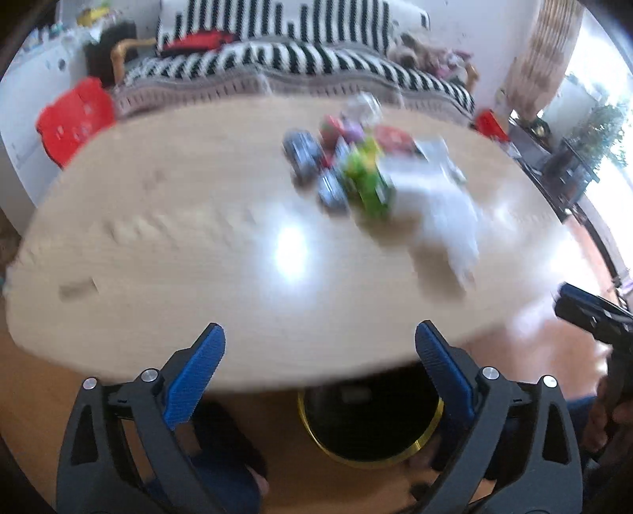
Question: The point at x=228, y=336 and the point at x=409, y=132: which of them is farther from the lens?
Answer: the point at x=409, y=132

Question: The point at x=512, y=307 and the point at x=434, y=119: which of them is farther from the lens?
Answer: the point at x=434, y=119

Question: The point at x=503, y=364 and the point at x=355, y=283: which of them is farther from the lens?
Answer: the point at x=503, y=364

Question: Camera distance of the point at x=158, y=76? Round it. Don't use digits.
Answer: fifty-six centimetres

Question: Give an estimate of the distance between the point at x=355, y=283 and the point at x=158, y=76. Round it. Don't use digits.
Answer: ninety-eight centimetres

